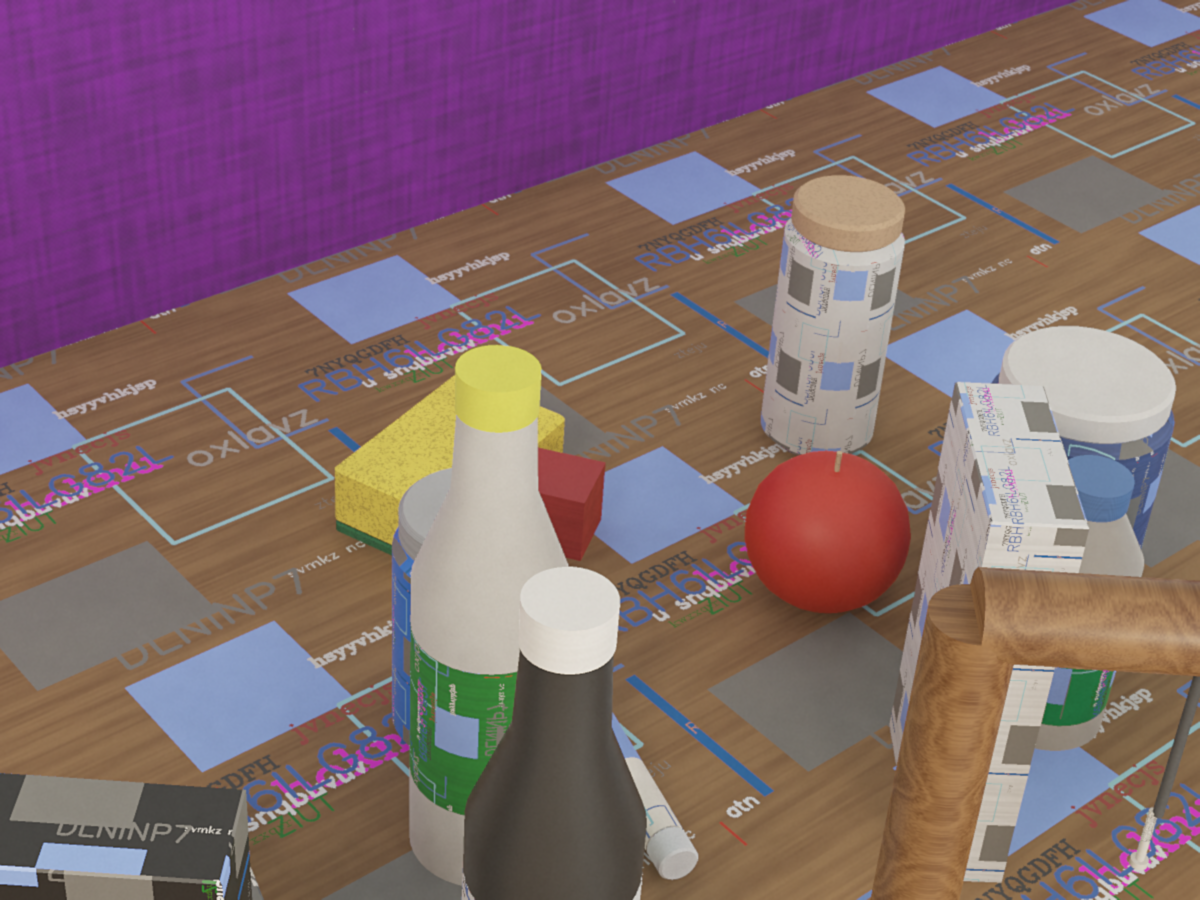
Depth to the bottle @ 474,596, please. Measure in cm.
74.7 centimetres
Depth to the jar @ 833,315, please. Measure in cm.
102.7 centimetres
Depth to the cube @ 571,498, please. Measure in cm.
98.6 centimetres
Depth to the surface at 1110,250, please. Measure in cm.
128.8 centimetres
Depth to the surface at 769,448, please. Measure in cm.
109.2 centimetres
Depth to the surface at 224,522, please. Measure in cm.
101.3 centimetres
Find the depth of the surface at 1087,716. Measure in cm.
90.7 centimetres
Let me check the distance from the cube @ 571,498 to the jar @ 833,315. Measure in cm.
16.4 centimetres
